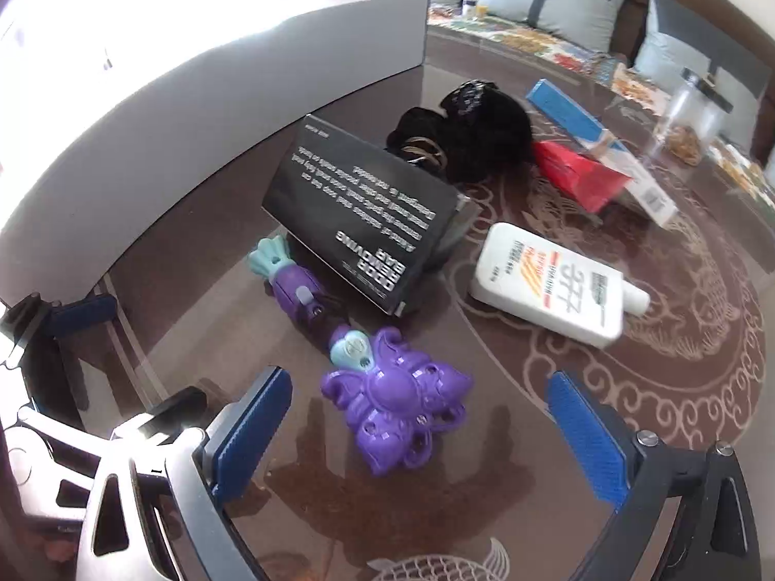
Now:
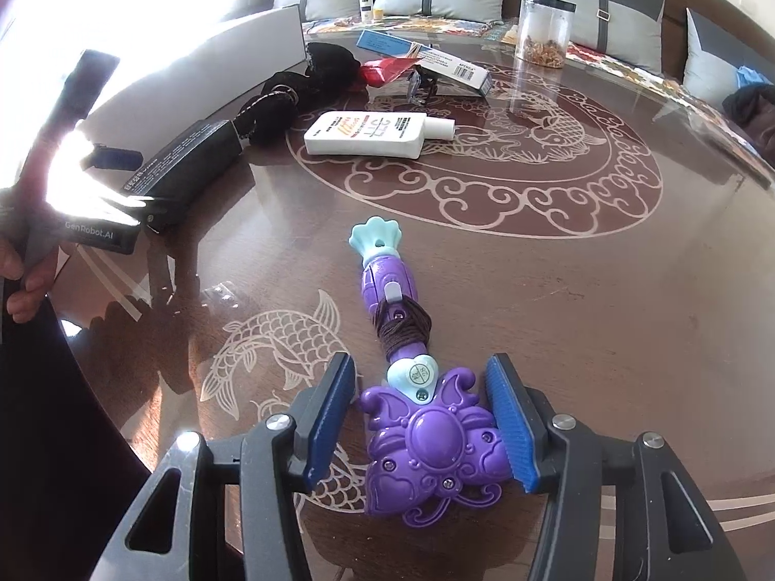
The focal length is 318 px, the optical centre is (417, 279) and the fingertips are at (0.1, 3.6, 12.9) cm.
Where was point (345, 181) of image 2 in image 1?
[523, 368]
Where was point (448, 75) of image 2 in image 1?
[636, 198]
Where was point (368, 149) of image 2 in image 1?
[562, 328]
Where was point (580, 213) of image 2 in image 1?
[710, 432]
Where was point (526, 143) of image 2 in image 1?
[689, 321]
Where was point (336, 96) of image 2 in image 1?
[489, 169]
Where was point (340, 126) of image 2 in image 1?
[523, 266]
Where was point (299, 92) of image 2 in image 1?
[448, 155]
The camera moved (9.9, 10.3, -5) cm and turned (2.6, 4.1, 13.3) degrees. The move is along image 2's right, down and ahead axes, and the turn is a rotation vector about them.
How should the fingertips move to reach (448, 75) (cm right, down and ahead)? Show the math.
In image 1: (636, 198)
Lens distortion: too large to triangulate
Depth ≈ 24.8 cm
Right of the camera ≈ 2.8 cm
Down from the camera ≈ -18.7 cm
Offset = (right, down, depth) - fingertips = (2.8, -18.7, 24.8) - (0.1, 3.6, 12.9) = (2.7, -22.3, 11.9) cm
Between the fingers? no
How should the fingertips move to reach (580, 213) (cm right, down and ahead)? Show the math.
In image 1: (710, 432)
Lens distortion: too large to triangulate
Depth ≈ 18.2 cm
Right of the camera ≈ 10.4 cm
Down from the camera ≈ -4.2 cm
Offset = (right, down, depth) - fingertips = (10.4, -4.2, 18.2) - (0.1, 3.6, 12.9) = (10.3, -7.8, 5.3) cm
Between the fingers? no
